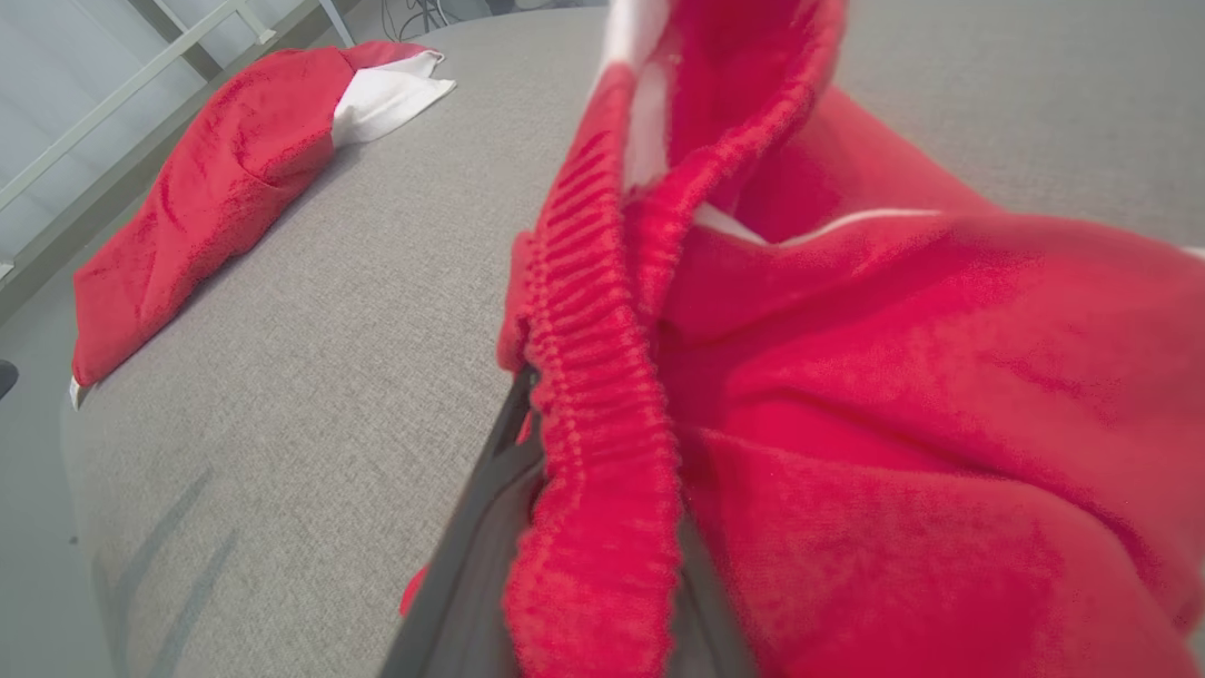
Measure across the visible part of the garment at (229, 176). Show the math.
Actual size ≈ 26.9 cm
Edge pixels: (76, 305), (390, 42)
Size in the image = sqrt((390 - 76)^2 + (305 - 42)^2) = 410 px
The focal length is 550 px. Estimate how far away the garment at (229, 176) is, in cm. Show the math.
Distance from the camera = focal length * actual size / size in the image = 550 * 26.9 / 410 = 36.1 cm
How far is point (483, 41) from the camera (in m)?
0.40
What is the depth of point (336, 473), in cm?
21.4
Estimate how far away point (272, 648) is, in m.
0.19
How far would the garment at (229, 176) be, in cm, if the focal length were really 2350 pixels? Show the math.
Distance from the camera = focal length * actual size / size in the image = 2350 * 26.9 / 410 = 154.2 cm
